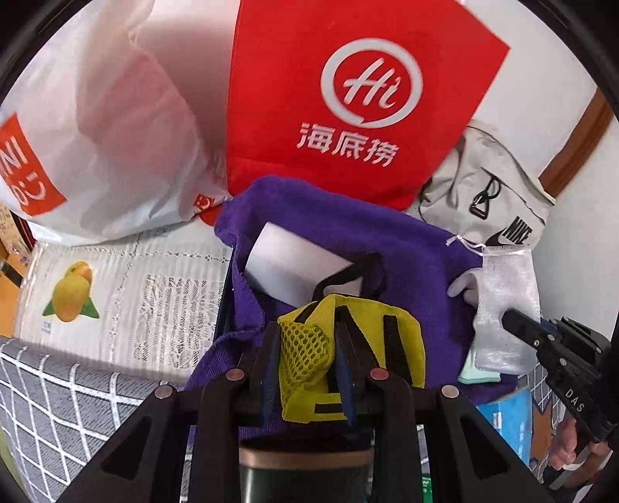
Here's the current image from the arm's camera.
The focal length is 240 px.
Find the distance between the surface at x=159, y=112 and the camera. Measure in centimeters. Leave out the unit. 12.3
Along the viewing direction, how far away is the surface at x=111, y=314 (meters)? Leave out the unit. 0.155
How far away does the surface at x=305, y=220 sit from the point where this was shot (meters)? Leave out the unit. 0.242
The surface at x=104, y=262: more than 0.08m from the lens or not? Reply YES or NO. YES
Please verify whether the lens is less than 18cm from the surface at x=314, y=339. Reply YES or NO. YES
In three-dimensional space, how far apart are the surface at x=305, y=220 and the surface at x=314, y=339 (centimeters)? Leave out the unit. 15.7
